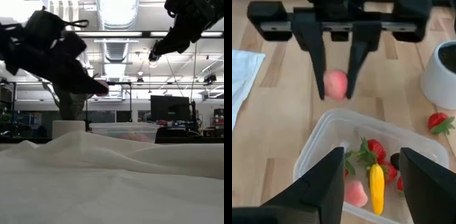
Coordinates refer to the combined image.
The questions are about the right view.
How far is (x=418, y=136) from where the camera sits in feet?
0.99

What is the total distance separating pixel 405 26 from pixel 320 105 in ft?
0.63

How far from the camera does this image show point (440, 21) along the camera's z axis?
0.56 metres

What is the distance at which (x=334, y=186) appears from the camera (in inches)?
2.82

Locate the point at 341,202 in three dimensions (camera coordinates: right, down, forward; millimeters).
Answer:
(-1, 34, 88)

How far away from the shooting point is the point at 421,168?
8.2 centimetres

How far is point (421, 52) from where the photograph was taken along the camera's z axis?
48.4 cm

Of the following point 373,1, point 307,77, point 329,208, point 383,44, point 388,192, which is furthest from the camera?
point 373,1

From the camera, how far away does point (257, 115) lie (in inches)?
14.54

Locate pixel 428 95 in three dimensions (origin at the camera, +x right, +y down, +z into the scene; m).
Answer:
(0.149, -0.030, 0.406)

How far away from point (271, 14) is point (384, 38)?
31.7 centimetres

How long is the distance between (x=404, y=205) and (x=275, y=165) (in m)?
0.18

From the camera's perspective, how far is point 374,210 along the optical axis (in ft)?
0.91

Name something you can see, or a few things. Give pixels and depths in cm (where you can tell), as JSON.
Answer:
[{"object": "white plant pot", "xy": [454, 75], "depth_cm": 34.7}, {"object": "clear tupperware", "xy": [320, 143]}, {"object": "dark berry", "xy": [394, 160]}]

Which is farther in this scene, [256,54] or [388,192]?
[256,54]

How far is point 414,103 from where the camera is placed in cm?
40.4

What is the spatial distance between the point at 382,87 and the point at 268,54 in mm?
223

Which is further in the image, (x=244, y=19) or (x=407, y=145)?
(x=244, y=19)
